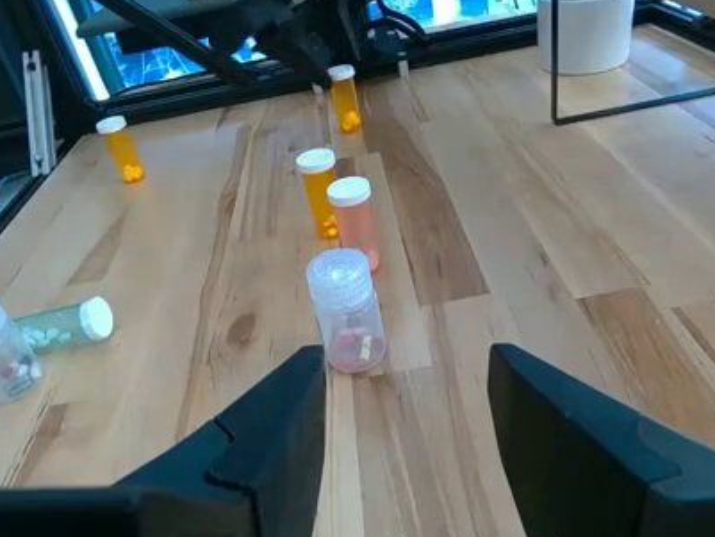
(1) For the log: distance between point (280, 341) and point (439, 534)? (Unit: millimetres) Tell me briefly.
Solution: The actual distance between point (280, 341) and point (439, 534) is close to 150 mm.
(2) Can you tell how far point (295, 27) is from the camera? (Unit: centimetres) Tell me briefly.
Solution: From the lens, point (295, 27) is about 49.9 cm away.
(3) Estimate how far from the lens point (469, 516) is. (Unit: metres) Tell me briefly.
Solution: The depth of point (469, 516) is 0.233 m.
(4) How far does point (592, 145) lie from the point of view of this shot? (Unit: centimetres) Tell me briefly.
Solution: Point (592, 145) appears at a camera distance of 46.8 cm.
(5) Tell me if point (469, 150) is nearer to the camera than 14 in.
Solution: no
